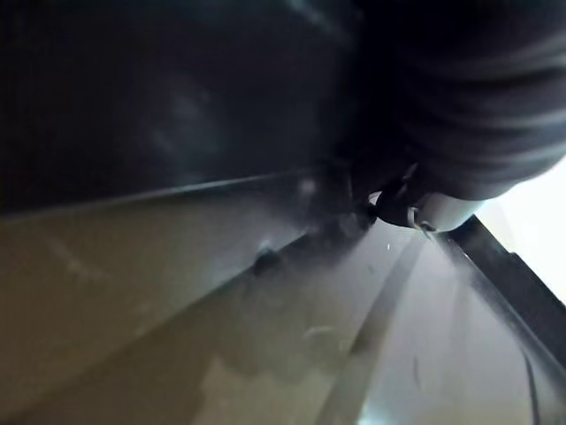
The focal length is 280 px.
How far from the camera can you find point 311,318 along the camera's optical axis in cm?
6.5

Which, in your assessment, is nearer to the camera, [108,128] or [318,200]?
[108,128]

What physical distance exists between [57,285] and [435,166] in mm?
79

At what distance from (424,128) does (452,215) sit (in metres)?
0.029

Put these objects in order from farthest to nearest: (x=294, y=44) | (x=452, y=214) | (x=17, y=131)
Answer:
(x=452, y=214)
(x=294, y=44)
(x=17, y=131)

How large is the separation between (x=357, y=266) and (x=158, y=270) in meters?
0.061

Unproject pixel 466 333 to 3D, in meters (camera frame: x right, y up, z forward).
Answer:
(0.076, -0.045, 0.119)

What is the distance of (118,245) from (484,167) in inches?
2.92

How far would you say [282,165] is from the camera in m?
0.070

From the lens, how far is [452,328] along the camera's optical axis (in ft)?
0.366

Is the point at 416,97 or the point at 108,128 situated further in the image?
the point at 416,97

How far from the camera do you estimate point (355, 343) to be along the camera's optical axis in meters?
0.073

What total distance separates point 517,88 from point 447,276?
0.348ft

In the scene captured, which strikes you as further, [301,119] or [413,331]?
[413,331]

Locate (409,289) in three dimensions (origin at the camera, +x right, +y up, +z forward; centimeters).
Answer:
(4.5, -2.3, 10.4)

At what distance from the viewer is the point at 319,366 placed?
6.3 centimetres

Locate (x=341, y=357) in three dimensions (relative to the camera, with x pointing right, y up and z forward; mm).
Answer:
(13, -31, 68)

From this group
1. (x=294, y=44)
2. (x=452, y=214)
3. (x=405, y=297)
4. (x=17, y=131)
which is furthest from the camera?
(x=405, y=297)

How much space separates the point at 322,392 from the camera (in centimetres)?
6.4

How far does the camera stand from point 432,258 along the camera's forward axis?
0.129m

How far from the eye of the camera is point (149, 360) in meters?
0.039

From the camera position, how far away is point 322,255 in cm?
7.7

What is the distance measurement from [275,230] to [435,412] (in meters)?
0.081
